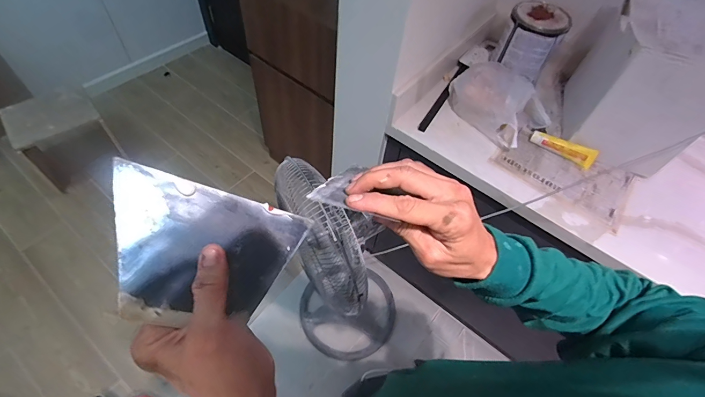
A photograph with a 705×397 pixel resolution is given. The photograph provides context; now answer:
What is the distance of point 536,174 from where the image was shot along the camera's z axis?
88.2 cm

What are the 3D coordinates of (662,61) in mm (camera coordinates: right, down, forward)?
(629, -277, 711)

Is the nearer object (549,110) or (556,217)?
(556,217)

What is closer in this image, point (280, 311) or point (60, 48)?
point (280, 311)

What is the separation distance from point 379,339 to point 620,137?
105.2 centimetres

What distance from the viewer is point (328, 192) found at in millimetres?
307

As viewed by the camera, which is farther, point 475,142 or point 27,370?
point 27,370

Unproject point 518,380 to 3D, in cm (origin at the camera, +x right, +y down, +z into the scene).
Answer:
(16.7, 18.4, 35.5)

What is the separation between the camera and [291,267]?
1494mm

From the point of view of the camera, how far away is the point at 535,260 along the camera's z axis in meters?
0.334

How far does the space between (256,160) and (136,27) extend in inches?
42.02

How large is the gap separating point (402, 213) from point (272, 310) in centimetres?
129.7

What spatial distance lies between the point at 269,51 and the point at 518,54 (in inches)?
33.63

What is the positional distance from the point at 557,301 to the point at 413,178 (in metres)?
0.210

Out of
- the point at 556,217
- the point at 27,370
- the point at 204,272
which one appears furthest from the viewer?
the point at 27,370

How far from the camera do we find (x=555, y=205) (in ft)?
2.759

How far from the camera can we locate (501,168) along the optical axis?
891mm

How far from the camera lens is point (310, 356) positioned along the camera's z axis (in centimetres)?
137.2

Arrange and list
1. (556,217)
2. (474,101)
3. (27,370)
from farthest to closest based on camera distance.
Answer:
(27,370), (474,101), (556,217)

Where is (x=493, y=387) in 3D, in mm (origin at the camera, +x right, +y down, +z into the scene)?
(146, 195, 363)

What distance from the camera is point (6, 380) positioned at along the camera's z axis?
4.041 feet

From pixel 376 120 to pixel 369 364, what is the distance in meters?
0.953

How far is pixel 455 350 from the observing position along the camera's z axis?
143.2cm
